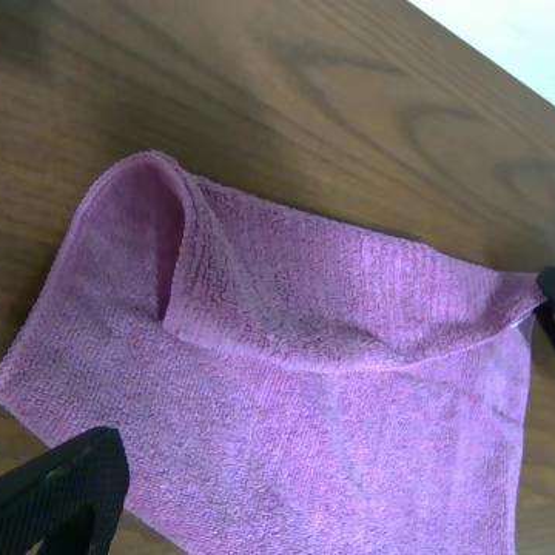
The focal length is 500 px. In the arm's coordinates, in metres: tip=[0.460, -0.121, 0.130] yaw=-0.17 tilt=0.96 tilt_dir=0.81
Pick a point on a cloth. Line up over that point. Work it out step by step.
Cloth: at (293, 352)
Where the gripper would land: (141, 441)
Error right in the picture ≈ 0.057 m
Error up in the picture ≈ 0.038 m
Picture right, in the arm's axes = (cos(yaw), sin(yaw)) = (cos(-0.17), sin(-0.17)) = (0.986, -0.169)
Picture up, in the arm's axes = (-sin(yaw), cos(yaw)) = (0.169, 0.986)
Move = error right · picture right + error up · picture up = 0.057 · (0.986, -0.169) + 0.038 · (0.169, 0.986) = (0.063, 0.028) m
Goal = tip + move = (0.460, -0.121) + (0.063, 0.028) = (0.523, -0.093) m
Distance to move = √(0.063² + 0.028²) = 0.069 m
Lined up to begin with (within 0.02 m)? 0.069 ≥ 0.02, so no
